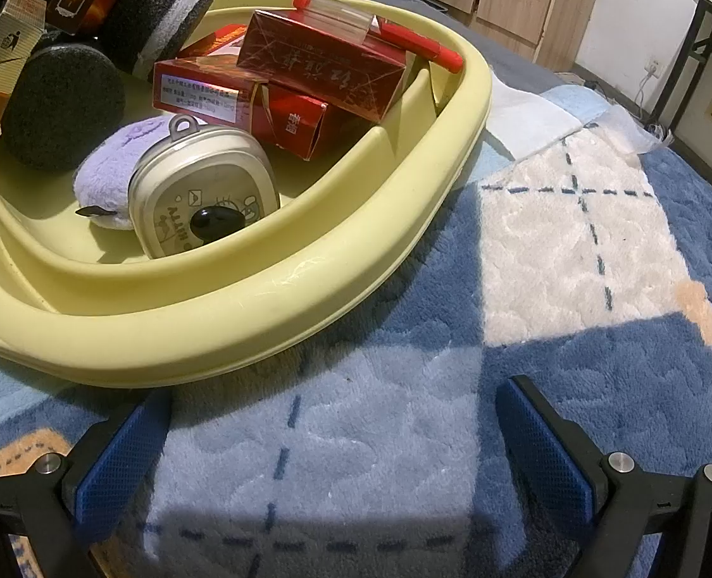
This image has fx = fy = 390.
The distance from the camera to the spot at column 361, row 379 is 136 mm.
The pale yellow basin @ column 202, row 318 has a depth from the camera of 94 mm.
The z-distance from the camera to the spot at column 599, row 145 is 215 mm.
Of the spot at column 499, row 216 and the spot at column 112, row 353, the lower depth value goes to the spot at column 112, row 353.
